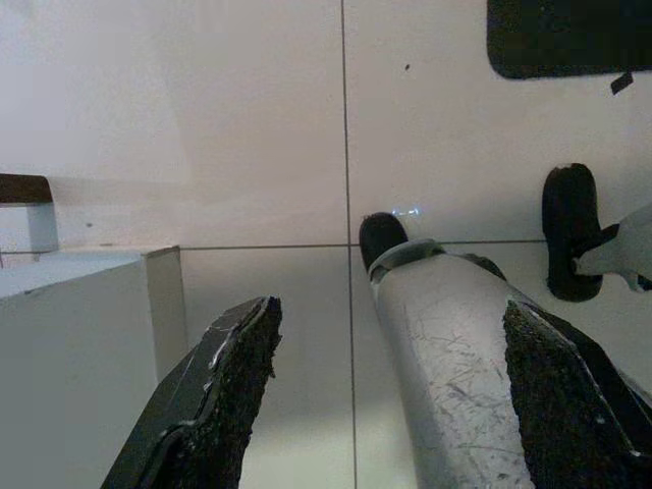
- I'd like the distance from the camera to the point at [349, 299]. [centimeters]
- about 64.0 centimeters
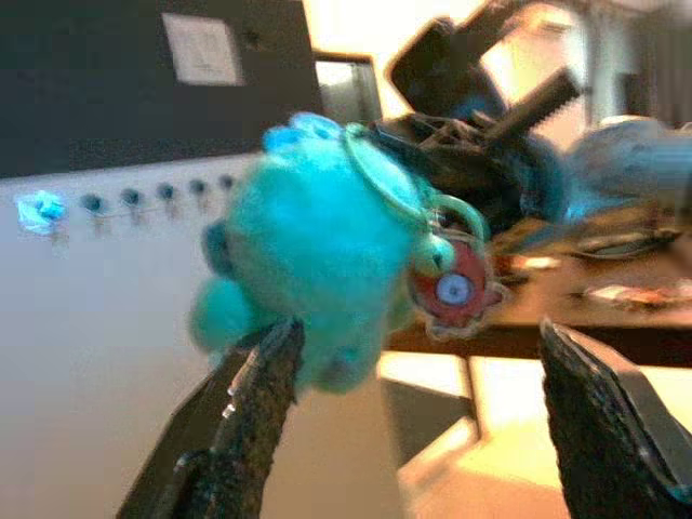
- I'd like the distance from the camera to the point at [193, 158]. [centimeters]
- about 55.7 centimeters
